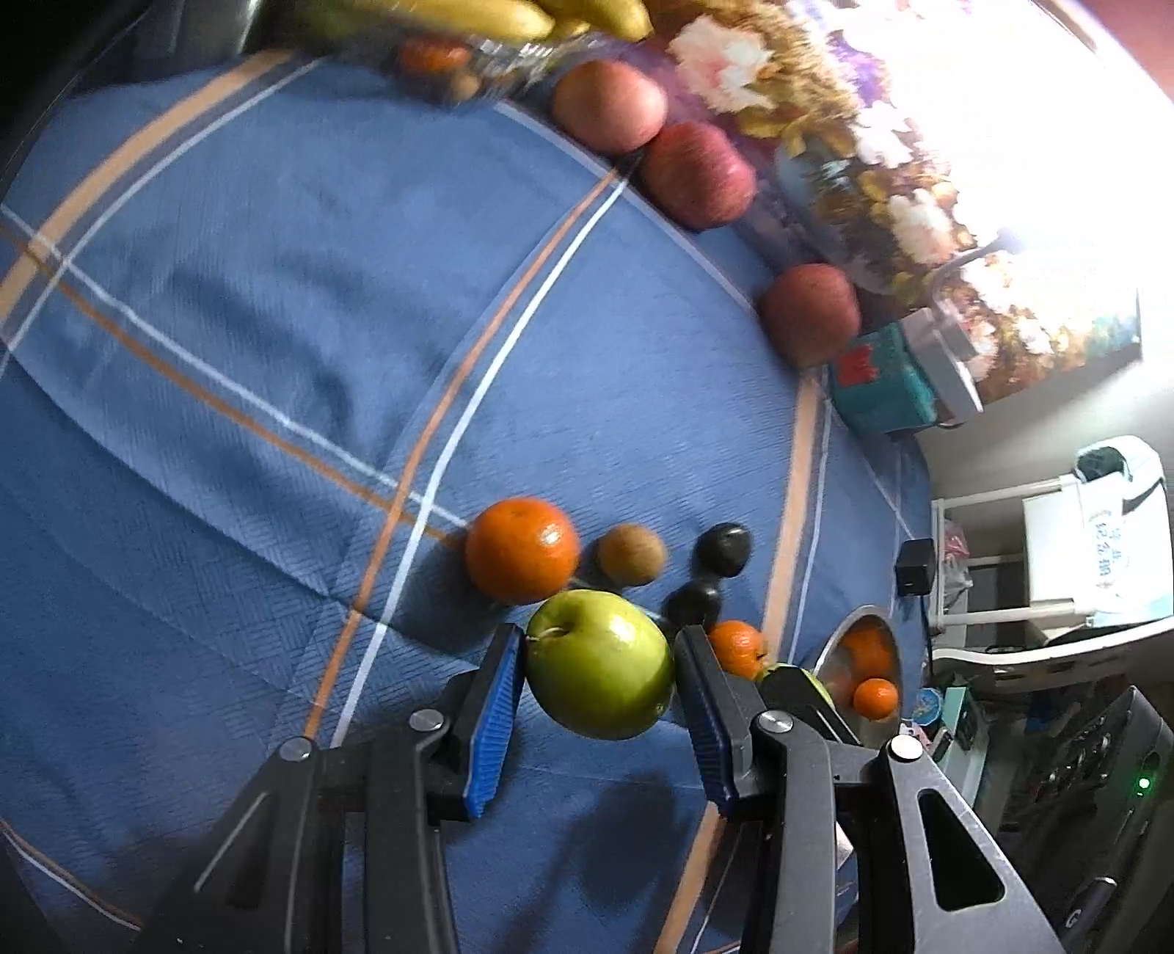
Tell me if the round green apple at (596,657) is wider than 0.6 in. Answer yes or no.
yes
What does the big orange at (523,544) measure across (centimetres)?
About 3.7 cm, judging by the image.
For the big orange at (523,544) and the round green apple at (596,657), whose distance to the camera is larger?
The big orange, it's more distant.
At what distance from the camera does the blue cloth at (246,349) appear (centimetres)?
Roughly 11.1 cm.
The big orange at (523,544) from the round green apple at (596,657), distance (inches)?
Just about 1.8 in.
